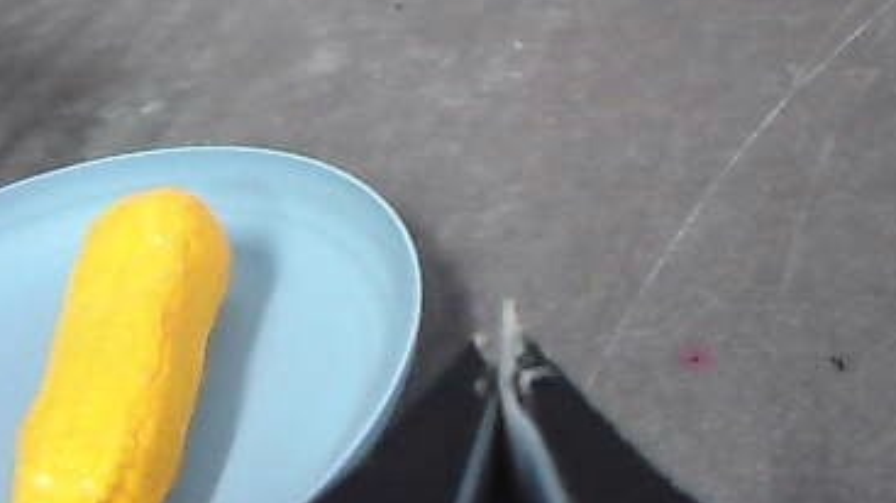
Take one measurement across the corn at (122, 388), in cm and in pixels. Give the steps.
Actual size: about 3.8 cm
Opposite edges: (46, 364), (190, 411)
Size in the image = sqrt((190 - 46)^2 + (411 - 364)^2) = 151 px
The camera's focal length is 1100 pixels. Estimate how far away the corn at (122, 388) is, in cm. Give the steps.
Depth = focal length * actual size / size in the image = 1100 * 3.8 / 151 = 27.7 cm
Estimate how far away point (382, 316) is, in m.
0.319
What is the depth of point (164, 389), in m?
0.274
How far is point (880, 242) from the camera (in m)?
0.324
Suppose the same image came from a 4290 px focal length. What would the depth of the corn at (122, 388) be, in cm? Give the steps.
Depth = focal length * actual size / size in the image = 4290 * 3.8 / 151 = 108.0 cm
